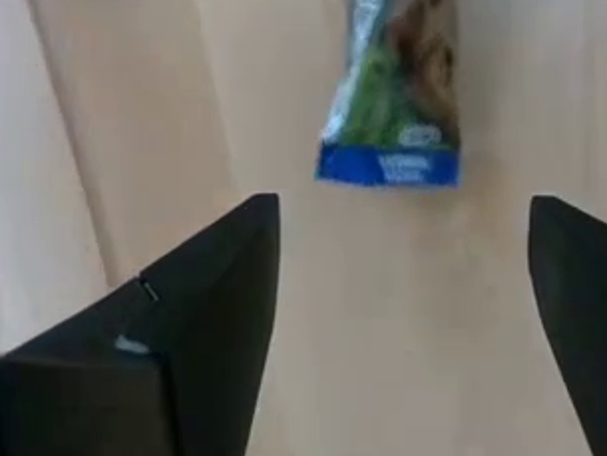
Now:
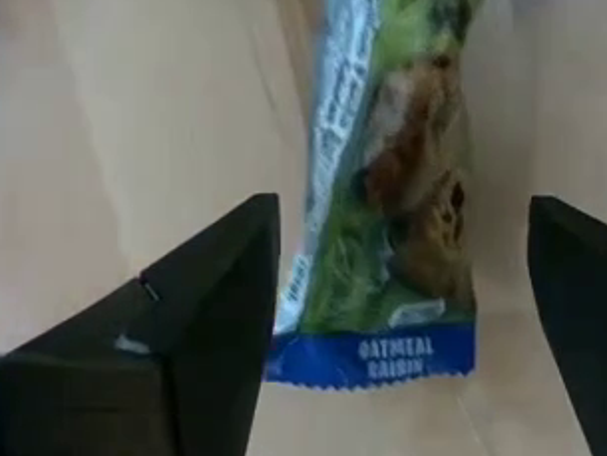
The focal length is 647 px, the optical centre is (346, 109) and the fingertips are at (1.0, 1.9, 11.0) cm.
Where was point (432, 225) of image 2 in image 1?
[431, 69]
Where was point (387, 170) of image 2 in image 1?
[401, 26]
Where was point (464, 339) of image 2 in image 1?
[451, 164]
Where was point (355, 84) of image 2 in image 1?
out of view
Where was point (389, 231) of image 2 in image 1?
[402, 73]
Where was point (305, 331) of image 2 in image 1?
[343, 144]
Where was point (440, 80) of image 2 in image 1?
out of view
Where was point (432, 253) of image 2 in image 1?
[431, 91]
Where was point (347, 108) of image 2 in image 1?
out of view
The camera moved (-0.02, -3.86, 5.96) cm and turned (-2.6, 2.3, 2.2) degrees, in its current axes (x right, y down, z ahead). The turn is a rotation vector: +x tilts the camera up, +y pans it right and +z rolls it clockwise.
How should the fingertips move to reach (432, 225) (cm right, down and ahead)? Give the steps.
Match in image 1: (431, 69)
Lens distortion: small
Without the rotation = (431, 69) rotated by (2.6, -2.3, -2.2) degrees = (403, 37)
Parallax in y = 37 - 225 = -188 px
Pixels from centre = 37 - 109 = -72 px
Depth = (focal length * move down - pixels from centre * move ahead) / parallax = (647 * (-3.86) - (-72) * 5.96) / (-188) = (-2497.42 - (-429.12)) / (-188) = -2068.3 / (-188) = 11.0 cm
Right of the camera = (x - centre x) * depth / focal length = (432 - 346) * 11.0 / 647 = 1.5 cm
Down from the camera = (y - centre y) * depth / focal length = (225 - 109) * 11.0 / 647 = 2.0 cm
From the fingertips = (right, down, depth) - fingertips = (1.5, 2.0, 11.0) - (1.0, 1.9, 11.0) = (0.5, 0.1, 0.0) cm
If I closed now, would that point be between the fingertips? yes
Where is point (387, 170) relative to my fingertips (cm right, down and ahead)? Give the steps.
Match in image 1: (401, 26)
Lens distortion: small
Without the rotation = (401, 26) rotated by (2.6, -2.3, -2.2) degrees = (371, -5)
Parallax in y = -5 - 170 = -175 px
Pixels from centre = -5 - 109 = -114 px
Depth = (focal length * move down - pixels from centre * move ahead) / parallax = (647 * (-3.86) - (-114) * 5.96) / (-175) = (-2497.42 - (-679.44)) / (-175) = -1817.98 / (-175) = 10.4 cm
Right of the camera = (x - centre x) * depth / focal length = (387 - 346) * 10.4 / 647 = 0.7 cm
Down from the camera = (y - centre y) * depth / focal length = (170 - 109) * 10.4 / 647 = 1.0 cm
From the fingertips = (right, down, depth) - fingertips = (0.7, 1.0, 10.4) - (1.0, 1.9, 11.0) = (-0.3, -0.9, -0.6) cm
If I closed now, would that point be between the fingertips? maybe
